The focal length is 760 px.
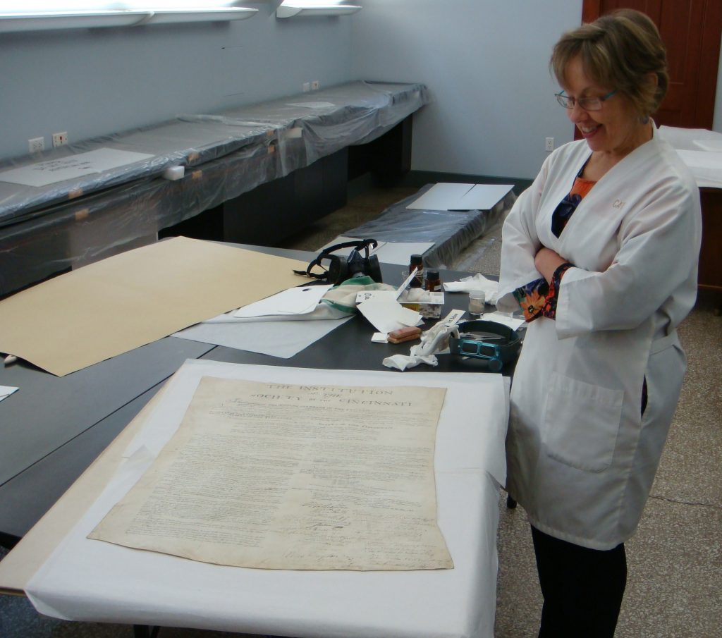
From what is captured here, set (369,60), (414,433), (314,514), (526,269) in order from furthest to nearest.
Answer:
(369,60), (526,269), (414,433), (314,514)

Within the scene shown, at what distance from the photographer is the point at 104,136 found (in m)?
3.78

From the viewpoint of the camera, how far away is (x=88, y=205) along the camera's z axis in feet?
9.23

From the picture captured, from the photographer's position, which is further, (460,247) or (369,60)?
(369,60)

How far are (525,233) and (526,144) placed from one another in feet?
15.8

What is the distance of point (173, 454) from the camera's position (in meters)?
1.16

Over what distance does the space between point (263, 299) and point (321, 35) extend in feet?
15.0

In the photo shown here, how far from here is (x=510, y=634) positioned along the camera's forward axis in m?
1.83

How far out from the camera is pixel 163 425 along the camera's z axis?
4.08 ft

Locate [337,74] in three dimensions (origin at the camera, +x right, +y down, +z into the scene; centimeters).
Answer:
(-19, -200, 623)

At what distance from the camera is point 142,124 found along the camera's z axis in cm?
407

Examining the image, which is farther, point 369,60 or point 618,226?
point 369,60

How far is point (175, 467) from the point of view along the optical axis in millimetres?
1121

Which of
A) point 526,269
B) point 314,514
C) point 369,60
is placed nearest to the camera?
point 314,514

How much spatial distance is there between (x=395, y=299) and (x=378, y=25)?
16.4ft

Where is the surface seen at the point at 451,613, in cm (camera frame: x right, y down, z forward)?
(10, 32, 83)

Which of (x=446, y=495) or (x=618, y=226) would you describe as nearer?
(x=446, y=495)

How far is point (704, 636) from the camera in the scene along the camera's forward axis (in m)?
1.83

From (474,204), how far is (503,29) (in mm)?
1624

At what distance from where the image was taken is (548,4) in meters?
5.63

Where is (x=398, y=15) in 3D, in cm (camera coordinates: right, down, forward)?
(30, -243, 611)

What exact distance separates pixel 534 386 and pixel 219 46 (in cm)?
392

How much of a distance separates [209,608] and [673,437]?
2.25 m
